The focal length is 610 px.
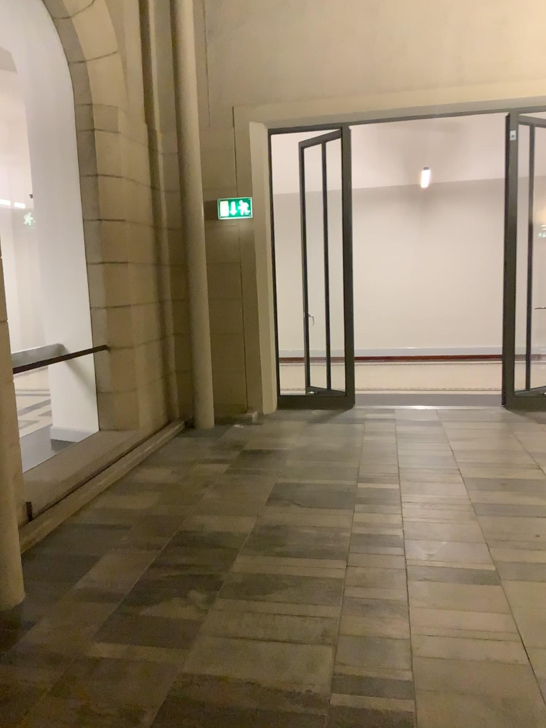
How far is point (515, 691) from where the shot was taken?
2199mm

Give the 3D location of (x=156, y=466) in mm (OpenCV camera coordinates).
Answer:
(-950, 909, 4992)

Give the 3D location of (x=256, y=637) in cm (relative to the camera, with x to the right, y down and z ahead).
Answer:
(-7, 119, 257)

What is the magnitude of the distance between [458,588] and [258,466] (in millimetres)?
2242

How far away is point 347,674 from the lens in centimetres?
232

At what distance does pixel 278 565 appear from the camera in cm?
319

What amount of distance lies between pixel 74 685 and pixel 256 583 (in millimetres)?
988

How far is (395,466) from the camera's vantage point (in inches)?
185

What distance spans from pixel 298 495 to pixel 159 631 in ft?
5.69

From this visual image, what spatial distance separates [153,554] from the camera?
3363mm

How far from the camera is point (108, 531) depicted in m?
3.68

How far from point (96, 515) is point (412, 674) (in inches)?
92.7

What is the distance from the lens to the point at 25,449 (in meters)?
4.11

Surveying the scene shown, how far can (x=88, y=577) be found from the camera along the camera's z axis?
3.12 meters

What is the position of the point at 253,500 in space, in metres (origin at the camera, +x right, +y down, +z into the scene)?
(-0.13, 0.99, 4.14)

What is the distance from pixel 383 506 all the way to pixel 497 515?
693 millimetres

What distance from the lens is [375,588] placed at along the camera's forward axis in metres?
2.93
